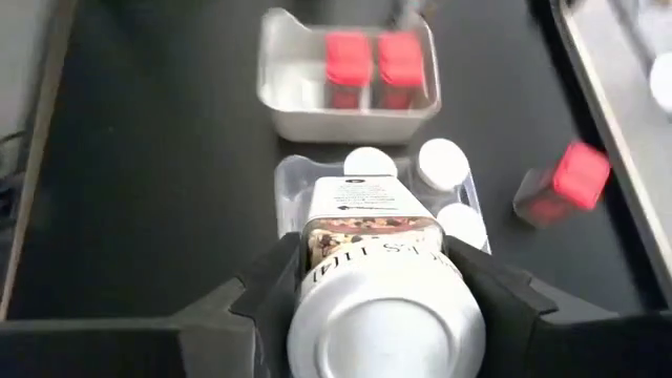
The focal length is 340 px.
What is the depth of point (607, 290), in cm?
39.7
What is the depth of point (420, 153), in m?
0.321
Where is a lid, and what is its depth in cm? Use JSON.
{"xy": [582, 172], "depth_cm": 35.6}
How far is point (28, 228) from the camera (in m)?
0.380
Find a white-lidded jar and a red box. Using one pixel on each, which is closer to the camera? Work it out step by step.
White-lidded jar: pixel (389, 323), depth: about 7.5 cm
Red box: pixel (349, 46), depth: about 39.2 cm
Compare the depths: 7.5 < 39.2
Closer: white-lidded jar
